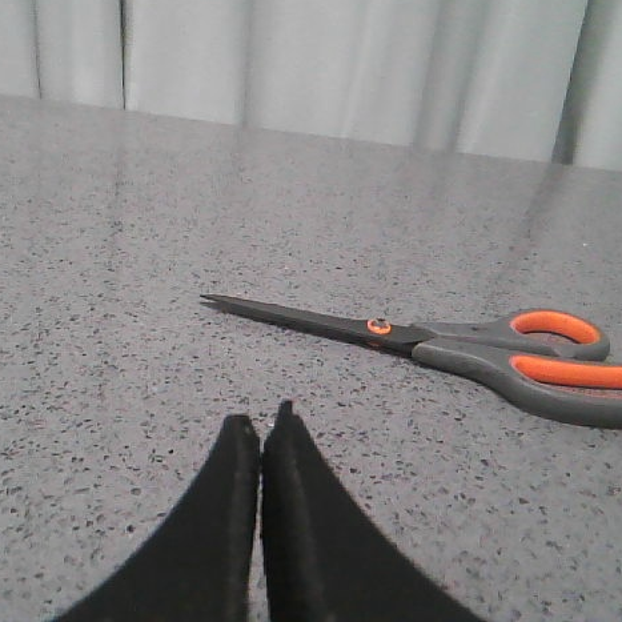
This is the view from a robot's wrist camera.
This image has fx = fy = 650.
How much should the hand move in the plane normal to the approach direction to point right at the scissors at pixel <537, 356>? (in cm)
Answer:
12.0 cm to the right, 6.0 cm down
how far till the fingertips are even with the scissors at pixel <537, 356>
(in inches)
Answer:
6.1 in
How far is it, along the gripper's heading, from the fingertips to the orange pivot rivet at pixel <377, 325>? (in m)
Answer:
0.167 m
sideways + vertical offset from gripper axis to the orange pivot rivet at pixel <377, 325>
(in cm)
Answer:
5.3 cm to the right, 5.1 cm down
